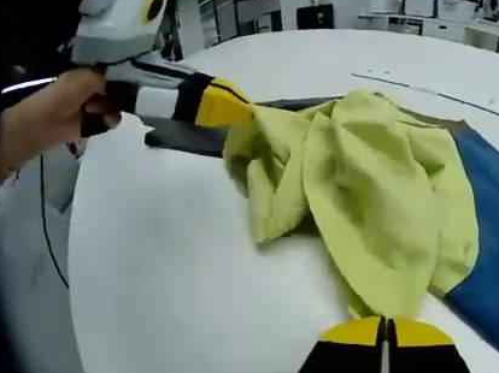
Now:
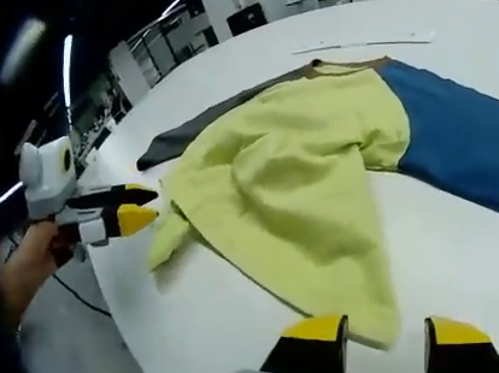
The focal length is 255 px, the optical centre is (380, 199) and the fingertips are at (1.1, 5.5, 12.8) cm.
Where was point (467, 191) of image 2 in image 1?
out of view
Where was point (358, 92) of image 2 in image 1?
[432, 159]
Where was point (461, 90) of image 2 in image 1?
out of view
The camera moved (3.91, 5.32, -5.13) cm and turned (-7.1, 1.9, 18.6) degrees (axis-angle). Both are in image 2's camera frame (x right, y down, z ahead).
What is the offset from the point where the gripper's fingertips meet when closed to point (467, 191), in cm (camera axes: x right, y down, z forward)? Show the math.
In image 1: out of view, so can't triangulate
Estimated depth: about 17.9 cm
Right of the camera: about 6.3 cm
Down from the camera: about -0.6 cm
Offset = (right, down, depth) - fingertips = (6.3, -0.6, 17.9) - (1.1, 5.5, 12.8) = (5.2, -6.1, 5.1) cm
Is that point where the fingertips would close? no
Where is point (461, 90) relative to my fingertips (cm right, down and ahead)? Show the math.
In image 1: out of view, so can't triangulate
Estimated depth: about 26.0 cm
Right of the camera: about 9.1 cm
Down from the camera: about -12.3 cm
Offset = (right, down, depth) - fingertips = (9.1, -12.3, 26.0) - (1.1, 5.5, 12.8) = (8.0, -17.8, 13.2) cm
Is that point where the fingertips would close? no
